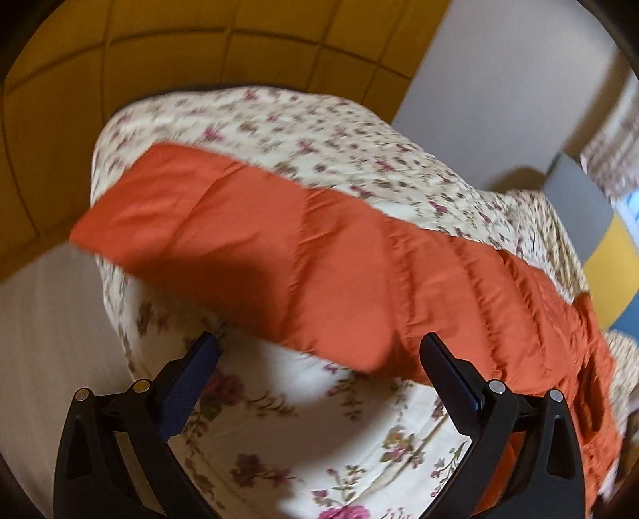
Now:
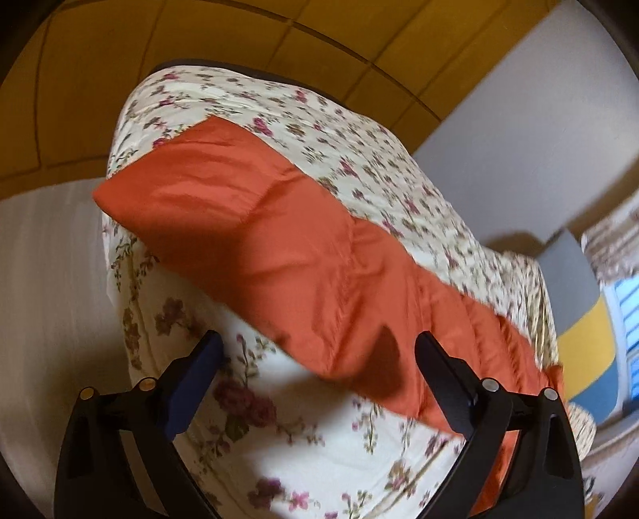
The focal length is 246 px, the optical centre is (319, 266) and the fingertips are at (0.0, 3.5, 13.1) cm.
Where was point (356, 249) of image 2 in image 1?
[309, 218]
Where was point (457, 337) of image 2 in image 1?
[444, 281]
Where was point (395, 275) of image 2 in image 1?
[356, 232]
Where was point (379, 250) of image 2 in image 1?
[333, 213]
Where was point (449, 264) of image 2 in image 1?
[437, 212]
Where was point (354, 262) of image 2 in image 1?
[306, 230]
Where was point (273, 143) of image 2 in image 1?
[224, 147]
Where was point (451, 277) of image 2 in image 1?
[440, 224]
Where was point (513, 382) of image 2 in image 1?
[527, 318]
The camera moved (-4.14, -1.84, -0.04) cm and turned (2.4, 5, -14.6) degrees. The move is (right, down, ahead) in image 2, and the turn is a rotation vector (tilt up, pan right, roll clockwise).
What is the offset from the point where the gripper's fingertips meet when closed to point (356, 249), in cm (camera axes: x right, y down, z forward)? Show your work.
Match in image 1: (309, 218)
Lens distortion: small
Corrected for the turn = (309, 218) rotated by (-2.4, -5, 14.6) degrees = (299, 225)
Disparity in x = 299 - 356 = -57 px
Pixels from centre = 299 - 319 = -20 px
Depth = (focal length × move right - pixels from centre × move ahead) / disparity = (246 × (-4.14) - (-20) × (-0.04)) / (-57) = (-1018.44 - 0.8) / (-57) = -1019.24 / (-57) = 17.9 cm
Right of the camera = (x - centre x) × depth / focal length = (356 - 319) × 17.9 / 246 = 2.7 cm
Down from the camera = (y - centre y) × depth / focal length = (249 - 266) × 17.9 / 246 = -1.2 cm
From the fingertips = (right, down, depth) - fingertips = (2.7, -1.2, 17.9) - (0.0, 3.5, 13.1) = (2.7, -4.7, 4.8) cm
Would closing now pinch that exact spot? no
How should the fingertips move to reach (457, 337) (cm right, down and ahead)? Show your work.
Match in image 1: (444, 281)
Lens distortion: too large to triangulate
Depth by eye ≈ 17.1 cm
Right of the camera ≈ 11.3 cm
Down from the camera ≈ 5.7 cm
From the fingertips = (right, down, depth) - fingertips = (11.3, 5.7, 17.1) - (0.0, 3.5, 13.1) = (11.3, 2.2, 4.0) cm
Would closing now pinch that exact spot? no
